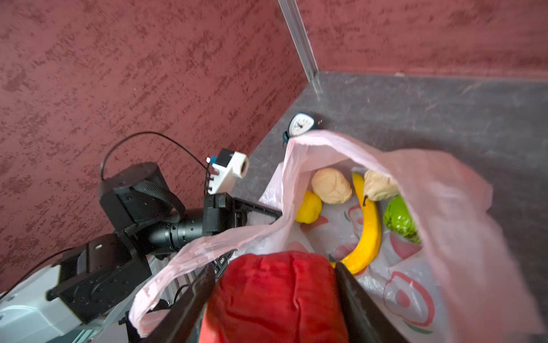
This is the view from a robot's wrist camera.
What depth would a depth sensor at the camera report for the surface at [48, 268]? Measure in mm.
222
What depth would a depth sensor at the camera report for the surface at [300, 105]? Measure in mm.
651
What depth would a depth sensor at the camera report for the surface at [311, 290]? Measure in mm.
77
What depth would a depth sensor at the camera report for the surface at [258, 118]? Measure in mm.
683
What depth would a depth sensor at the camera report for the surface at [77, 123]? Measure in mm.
407
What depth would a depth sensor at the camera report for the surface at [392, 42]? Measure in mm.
487
